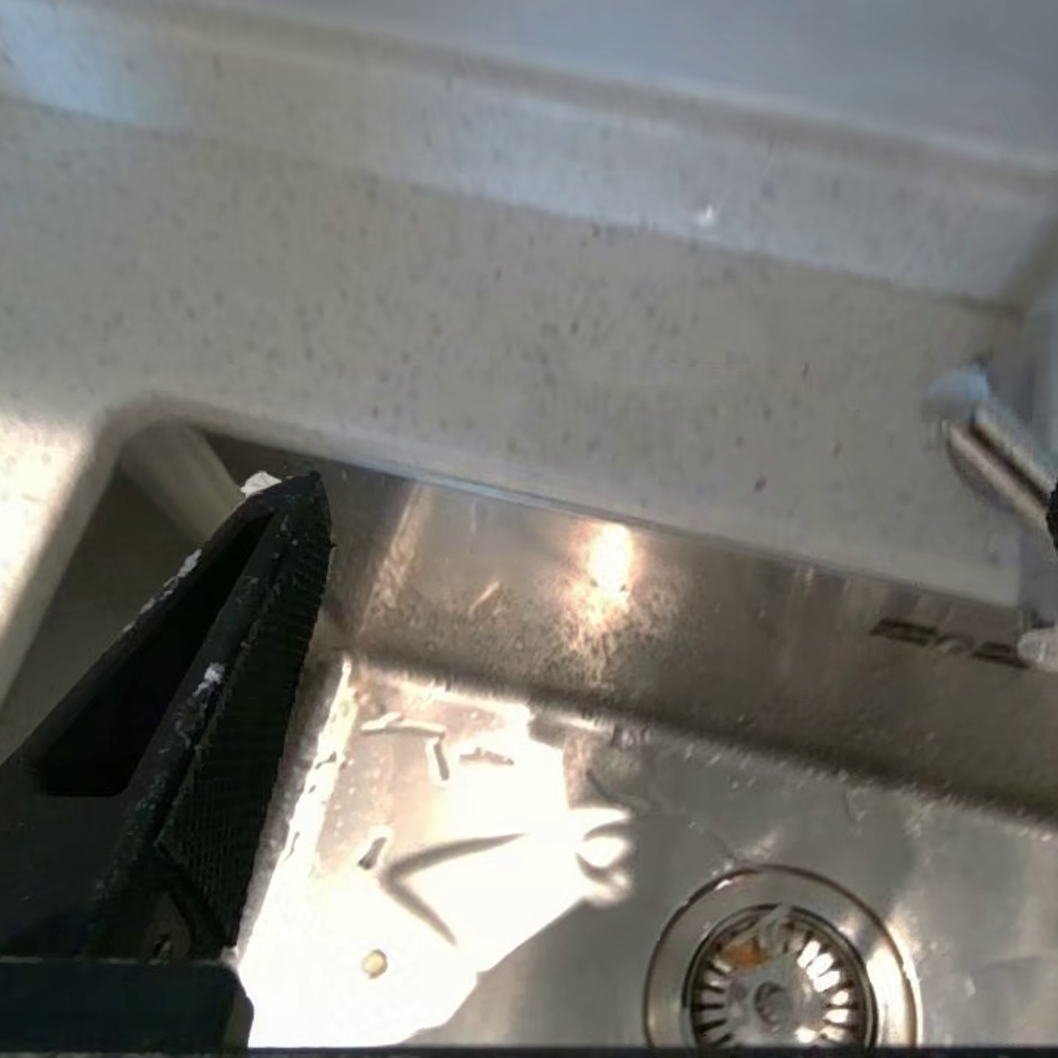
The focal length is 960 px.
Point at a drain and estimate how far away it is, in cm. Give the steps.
Pixel: (779, 974)
Endpoints: (655, 956), (900, 958)
Size in the image = √((900 - 655)² + (958 - 956)²) = 245 px
Real size ≈ 11.5 cm
Distance = focal length × real size / size in the image = 960 × 11.5 / 245 = 45.1 cm
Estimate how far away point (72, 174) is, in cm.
32.5
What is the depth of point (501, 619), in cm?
39.4
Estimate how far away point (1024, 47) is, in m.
0.251
